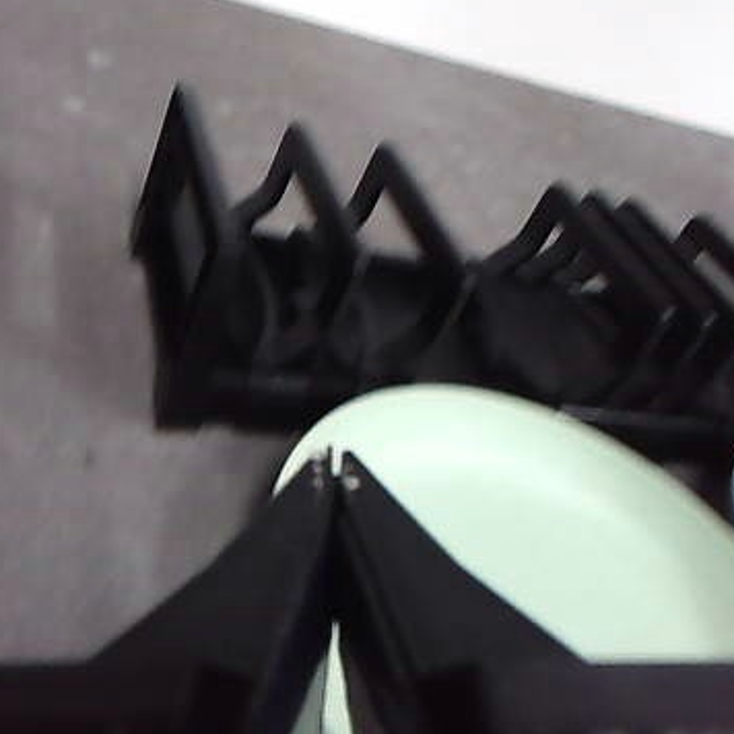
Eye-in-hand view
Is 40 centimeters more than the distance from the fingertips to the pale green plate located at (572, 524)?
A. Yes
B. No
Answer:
A.
